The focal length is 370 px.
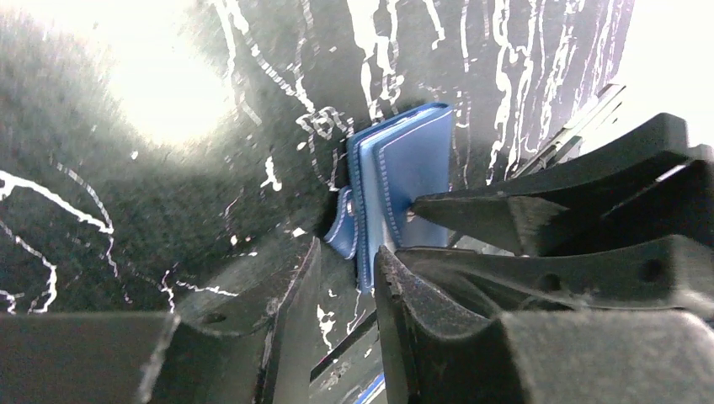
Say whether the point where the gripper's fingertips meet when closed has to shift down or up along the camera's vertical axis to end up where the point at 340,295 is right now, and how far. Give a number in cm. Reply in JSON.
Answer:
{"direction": "down", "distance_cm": 3.7}

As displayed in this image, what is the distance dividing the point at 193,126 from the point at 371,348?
21.3cm

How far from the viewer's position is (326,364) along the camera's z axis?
0.774ft

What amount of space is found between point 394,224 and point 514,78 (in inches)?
7.48

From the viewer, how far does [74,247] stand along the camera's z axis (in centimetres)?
11.3

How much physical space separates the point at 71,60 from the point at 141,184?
0.132 feet

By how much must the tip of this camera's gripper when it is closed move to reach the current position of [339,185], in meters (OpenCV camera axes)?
(-0.003, -0.028, 0.040)

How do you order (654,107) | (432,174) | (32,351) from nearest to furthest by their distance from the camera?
(32,351) < (432,174) < (654,107)

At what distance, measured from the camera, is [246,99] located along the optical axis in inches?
5.45

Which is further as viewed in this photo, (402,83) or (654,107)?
(654,107)

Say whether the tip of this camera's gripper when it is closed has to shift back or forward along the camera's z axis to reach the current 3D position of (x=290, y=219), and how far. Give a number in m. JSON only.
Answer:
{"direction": "forward", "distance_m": 0.024}

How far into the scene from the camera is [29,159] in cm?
9.9

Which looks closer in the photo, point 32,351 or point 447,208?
point 32,351

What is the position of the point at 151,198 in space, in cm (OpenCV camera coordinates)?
(-6.9, -0.3, 12.5)

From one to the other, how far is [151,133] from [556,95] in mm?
396

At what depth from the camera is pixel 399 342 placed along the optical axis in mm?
82

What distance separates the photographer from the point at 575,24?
1.177 feet

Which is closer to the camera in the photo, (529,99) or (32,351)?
(32,351)

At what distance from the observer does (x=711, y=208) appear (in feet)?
0.380

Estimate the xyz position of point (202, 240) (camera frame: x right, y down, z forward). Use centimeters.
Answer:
(-5.9, 1.4, 14.4)

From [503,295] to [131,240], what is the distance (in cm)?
15.5

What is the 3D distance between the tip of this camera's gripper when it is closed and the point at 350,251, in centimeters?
4.7

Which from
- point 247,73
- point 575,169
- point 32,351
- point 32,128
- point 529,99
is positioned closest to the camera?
point 32,351

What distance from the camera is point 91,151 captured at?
0.355 feet

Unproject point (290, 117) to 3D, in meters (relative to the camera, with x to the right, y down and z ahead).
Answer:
(-0.026, -0.038, 0.155)

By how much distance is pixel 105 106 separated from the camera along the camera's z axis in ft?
0.352

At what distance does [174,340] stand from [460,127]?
0.829 ft
